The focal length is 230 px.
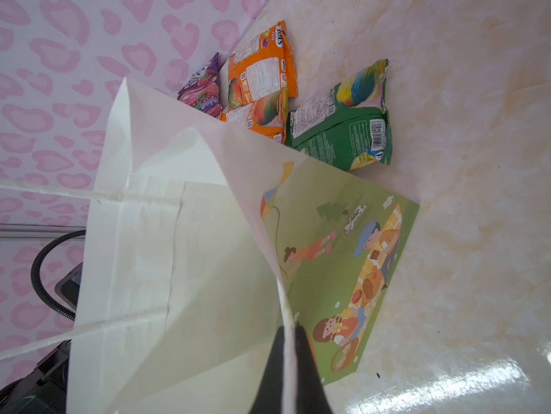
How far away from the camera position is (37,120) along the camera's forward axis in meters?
0.522

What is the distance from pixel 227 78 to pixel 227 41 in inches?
3.36

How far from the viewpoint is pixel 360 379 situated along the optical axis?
283mm

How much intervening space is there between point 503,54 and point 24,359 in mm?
1097

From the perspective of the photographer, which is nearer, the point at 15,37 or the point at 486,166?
the point at 486,166

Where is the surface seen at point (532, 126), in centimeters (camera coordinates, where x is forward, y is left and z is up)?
(21.0, -24.9, 7.3)

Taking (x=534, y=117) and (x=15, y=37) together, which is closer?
(x=534, y=117)

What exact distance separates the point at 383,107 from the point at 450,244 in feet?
0.541

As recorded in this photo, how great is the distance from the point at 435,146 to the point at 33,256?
3.464ft

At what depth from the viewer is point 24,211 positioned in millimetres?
701

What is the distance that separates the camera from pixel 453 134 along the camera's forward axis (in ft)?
0.814

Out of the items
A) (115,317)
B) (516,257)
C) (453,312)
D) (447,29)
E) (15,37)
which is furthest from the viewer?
(15,37)

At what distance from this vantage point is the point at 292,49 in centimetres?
40.6

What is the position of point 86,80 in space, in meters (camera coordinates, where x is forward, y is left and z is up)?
(0.493, 0.383, 0.239)

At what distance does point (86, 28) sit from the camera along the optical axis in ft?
1.409

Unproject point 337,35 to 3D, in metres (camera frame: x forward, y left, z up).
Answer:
(0.353, -0.096, 0.247)

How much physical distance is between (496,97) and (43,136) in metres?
0.823

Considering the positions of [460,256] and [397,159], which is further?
[397,159]

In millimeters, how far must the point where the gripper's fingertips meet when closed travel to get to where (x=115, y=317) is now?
131

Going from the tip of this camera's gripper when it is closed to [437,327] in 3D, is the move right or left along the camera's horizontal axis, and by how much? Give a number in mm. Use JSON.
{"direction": "right", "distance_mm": 170}

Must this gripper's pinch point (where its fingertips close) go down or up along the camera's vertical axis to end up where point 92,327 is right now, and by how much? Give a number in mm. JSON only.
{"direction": "down", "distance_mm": 20}

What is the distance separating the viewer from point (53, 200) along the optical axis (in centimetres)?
70.4

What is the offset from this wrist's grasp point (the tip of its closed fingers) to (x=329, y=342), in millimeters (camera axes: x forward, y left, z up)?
(109, -42, -62)

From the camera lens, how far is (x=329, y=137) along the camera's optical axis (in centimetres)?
29.6

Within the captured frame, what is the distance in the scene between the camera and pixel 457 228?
9.37 inches

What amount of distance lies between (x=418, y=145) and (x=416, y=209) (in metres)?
0.073

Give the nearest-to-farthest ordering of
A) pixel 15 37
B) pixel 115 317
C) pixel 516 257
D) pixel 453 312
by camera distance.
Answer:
pixel 115 317, pixel 516 257, pixel 453 312, pixel 15 37
